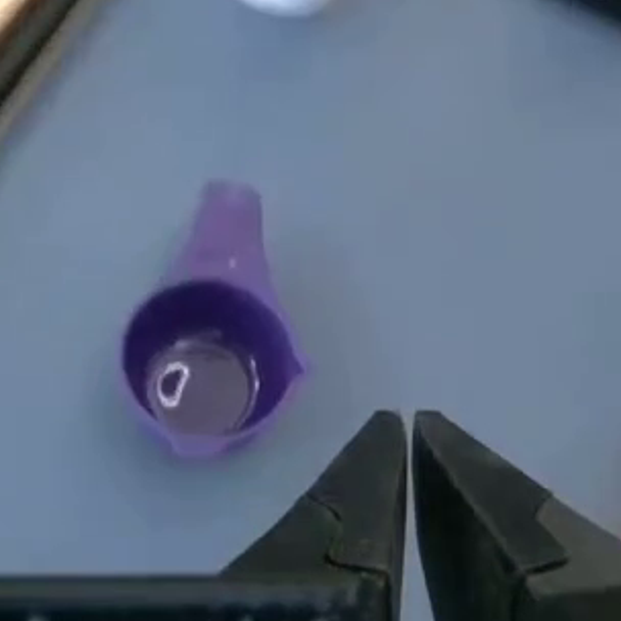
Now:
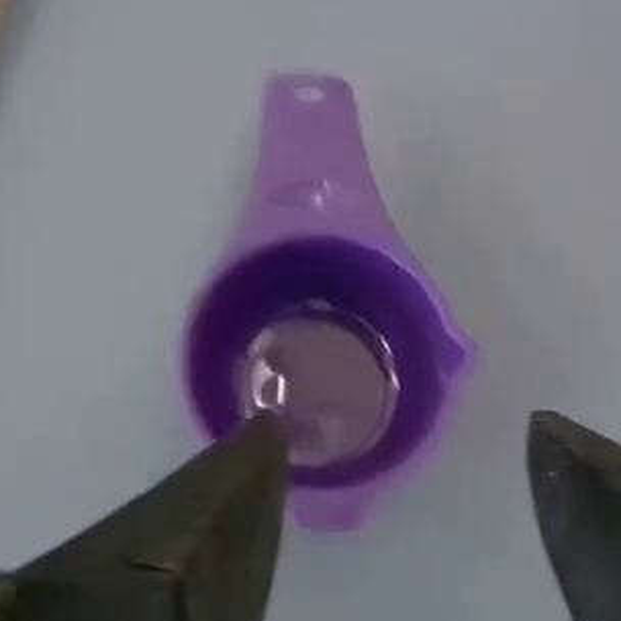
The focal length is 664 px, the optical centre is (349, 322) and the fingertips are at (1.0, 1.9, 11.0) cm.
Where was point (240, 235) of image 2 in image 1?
[174, 275]
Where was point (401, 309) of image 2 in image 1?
[268, 338]
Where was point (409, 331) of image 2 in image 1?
[271, 352]
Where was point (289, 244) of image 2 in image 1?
[205, 285]
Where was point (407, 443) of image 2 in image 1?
[258, 419]
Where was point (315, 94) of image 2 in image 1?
[236, 198]
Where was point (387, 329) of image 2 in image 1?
[255, 352]
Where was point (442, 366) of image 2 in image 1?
[287, 374]
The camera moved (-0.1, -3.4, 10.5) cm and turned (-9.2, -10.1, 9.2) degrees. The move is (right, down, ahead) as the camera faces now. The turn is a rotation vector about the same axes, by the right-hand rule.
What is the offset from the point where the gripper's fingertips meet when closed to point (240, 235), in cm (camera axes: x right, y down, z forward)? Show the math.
Match in image 1: (174, 275)
Lens distortion: small
With the camera's turn undone = (174, 275) rotated by (9.2, 10.1, -9.2) degrees = (279, 188)
Disparity in y = 188 − 235 = -47 px
Pixels from centre = 188 − 322 = -134 px
Depth = (focal length × move down − pixels from centre × move ahead) ÷ disparity = (664 × (-3.4) − (-134) × 10.5) ÷ (-47) = (-2257.6 − (-1407)) ÷ (-47) = -850.6 ÷ (-47) = 18.1 cm
Right of the camera = (x − centre x) × depth ÷ focal length = (240 − 349) × 18.1 ÷ 664 = -3.0 cm
Down from the camera = (y − centre y) × depth ÷ focal length = (235 − 322) × 18.1 ÷ 664 = -2.4 cm
Offset = (right, down, depth) − fingertips = (-3.0, -2.4, 18.1) − (1.0, 1.9, 11.0) = (-4.0, -4.3, 7.1) cm
Would closing now pinch that exact spot? no
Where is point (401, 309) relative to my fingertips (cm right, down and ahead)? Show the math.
Match in image 1: (268, 338)
Lens distortion: small
With the camera's turn undone = (268, 338) rotated by (9.2, 10.1, -9.2) degrees = (380, 235)
Disparity in y = 235 − 309 = -74 px
Pixels from centre = 235 − 322 = -87 px
Depth = (focal length × move down − pixels from centre × move ahead) ÷ disparity = (664 × (-3.4) − (-87) × 10.5) ÷ (-74) = (-2257.6 − (-913.5)) ÷ (-74) = -1344.1 ÷ (-74) = 18.2 cm
Right of the camera = (x − centre x) × depth ÷ focal length = (401 − 349) × 18.2 ÷ 664 = 1.4 cm
Down from the camera = (y − centre y) × depth ÷ focal length = (309 − 322) × 18.2 ÷ 664 = -0.4 cm
Offset = (right, down, depth) − fingertips = (1.4, -0.4, 18.2) − (1.0, 1.9, 11.0) = (0.4, -2.3, 7.2) cm
Would closing now pinch that exact spot? no
